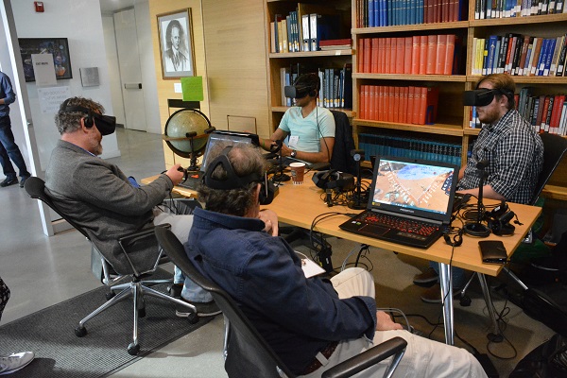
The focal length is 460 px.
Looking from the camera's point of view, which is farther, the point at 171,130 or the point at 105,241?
the point at 171,130

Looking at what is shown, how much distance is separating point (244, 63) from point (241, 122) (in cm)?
55

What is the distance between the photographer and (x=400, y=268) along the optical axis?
315 centimetres

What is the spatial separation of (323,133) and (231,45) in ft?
4.87

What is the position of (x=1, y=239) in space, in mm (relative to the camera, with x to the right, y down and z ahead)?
(-2510, 450, 4086)

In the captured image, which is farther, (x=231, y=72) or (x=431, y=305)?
(x=231, y=72)

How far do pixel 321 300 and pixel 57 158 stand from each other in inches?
63.3

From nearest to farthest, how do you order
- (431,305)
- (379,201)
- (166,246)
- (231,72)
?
(166,246) < (379,201) < (431,305) < (231,72)

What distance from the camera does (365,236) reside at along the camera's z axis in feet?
6.43

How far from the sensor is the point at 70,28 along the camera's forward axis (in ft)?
19.2

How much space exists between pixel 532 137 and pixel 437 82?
123 centimetres

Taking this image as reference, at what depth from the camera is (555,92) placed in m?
3.03

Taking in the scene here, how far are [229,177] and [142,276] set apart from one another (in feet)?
4.54

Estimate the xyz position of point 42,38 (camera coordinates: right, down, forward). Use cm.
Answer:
(-264, -165, 503)

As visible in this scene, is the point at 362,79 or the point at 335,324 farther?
the point at 362,79

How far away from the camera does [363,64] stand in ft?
11.7

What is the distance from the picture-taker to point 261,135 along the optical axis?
4293 mm

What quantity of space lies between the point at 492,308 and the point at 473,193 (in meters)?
0.61

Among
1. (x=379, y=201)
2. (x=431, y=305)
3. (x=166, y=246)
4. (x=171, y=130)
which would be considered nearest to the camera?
(x=166, y=246)

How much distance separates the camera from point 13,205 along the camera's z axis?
510 centimetres

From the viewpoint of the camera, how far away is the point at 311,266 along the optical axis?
1902 mm

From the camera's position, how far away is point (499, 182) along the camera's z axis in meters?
2.47

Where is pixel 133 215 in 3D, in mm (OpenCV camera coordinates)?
(-780, 140, 2393)
